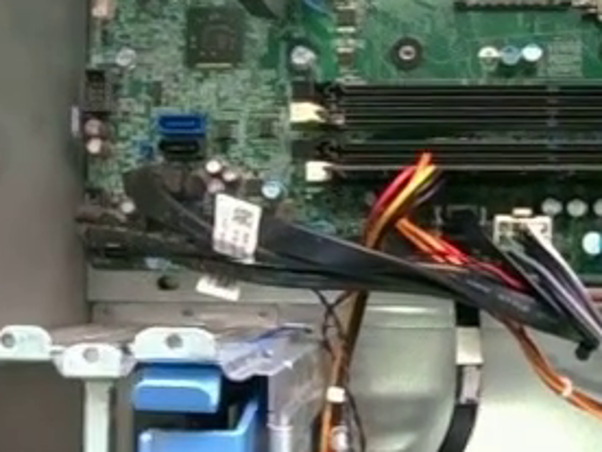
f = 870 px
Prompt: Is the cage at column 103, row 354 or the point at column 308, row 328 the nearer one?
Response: The cage at column 103, row 354.

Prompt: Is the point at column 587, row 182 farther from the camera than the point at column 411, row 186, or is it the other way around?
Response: The point at column 587, row 182.

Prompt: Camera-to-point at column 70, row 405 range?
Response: 32.7 centimetres.

